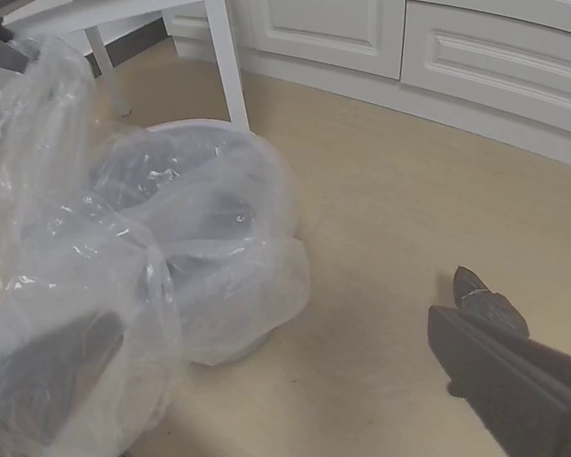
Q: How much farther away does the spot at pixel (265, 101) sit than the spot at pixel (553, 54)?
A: 368 mm.
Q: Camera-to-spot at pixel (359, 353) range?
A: 425 mm.
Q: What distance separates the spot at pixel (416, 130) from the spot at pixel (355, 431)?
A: 571 mm.
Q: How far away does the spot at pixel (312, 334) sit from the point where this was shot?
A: 446 mm.
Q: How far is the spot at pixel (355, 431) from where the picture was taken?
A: 369 mm.
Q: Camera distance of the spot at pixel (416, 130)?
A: 670 mm.
